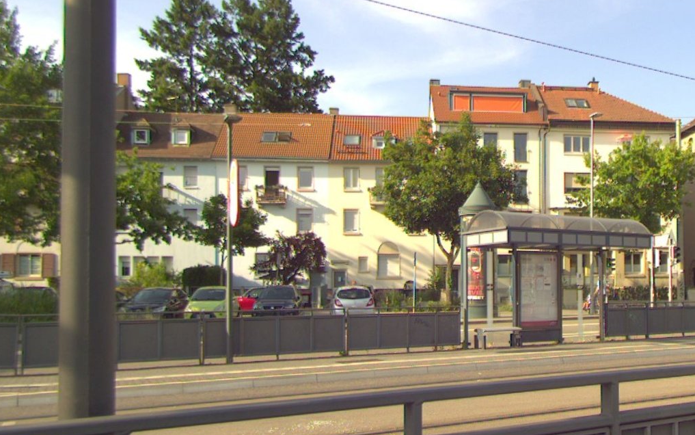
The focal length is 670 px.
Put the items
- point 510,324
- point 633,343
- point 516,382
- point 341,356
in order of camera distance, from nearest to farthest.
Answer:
point 516,382
point 341,356
point 633,343
point 510,324

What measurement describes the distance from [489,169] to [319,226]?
16448mm

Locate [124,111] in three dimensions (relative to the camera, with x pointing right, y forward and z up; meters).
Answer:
(-16.28, 54.63, 7.51)

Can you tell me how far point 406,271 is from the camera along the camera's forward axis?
159 feet

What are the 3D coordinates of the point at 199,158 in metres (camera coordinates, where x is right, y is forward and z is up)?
(-10.11, 49.89, 3.86)

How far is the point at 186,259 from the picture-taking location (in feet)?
162

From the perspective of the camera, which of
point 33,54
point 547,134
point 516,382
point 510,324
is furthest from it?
point 547,134

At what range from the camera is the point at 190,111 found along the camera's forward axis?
5448 cm

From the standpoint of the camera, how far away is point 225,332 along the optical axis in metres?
13.2

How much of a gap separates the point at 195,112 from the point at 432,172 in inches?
962

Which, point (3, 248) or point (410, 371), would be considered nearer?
point (410, 371)

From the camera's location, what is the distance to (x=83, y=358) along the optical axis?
12449 mm

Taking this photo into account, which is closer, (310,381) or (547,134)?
(310,381)

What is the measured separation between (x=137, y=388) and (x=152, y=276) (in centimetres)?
3718

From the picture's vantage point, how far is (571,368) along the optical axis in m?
11.2

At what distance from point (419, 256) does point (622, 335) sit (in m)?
32.6

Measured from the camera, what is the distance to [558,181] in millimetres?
48151

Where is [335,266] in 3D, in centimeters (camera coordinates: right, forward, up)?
(-74, 4891, -340)

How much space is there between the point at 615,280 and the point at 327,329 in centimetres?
3684

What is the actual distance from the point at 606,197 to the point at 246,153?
82.0 feet

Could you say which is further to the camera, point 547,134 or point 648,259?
point 547,134

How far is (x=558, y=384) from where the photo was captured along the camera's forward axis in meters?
9.43

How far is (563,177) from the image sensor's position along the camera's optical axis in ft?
159
